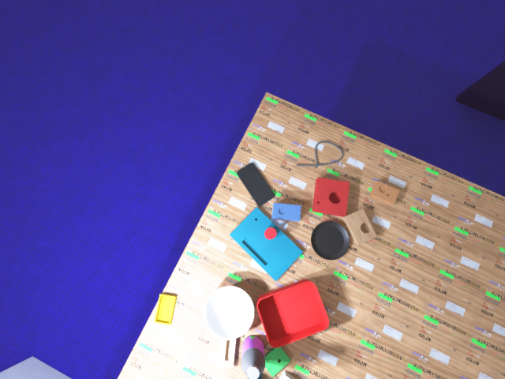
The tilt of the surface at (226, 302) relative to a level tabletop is 0°.
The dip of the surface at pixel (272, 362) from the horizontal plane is 1°.
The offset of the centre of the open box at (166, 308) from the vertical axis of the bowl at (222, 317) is 21.2 cm.
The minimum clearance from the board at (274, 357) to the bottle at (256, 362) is 1.1 cm.
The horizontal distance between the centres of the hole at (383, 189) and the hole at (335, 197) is 17.4 cm.
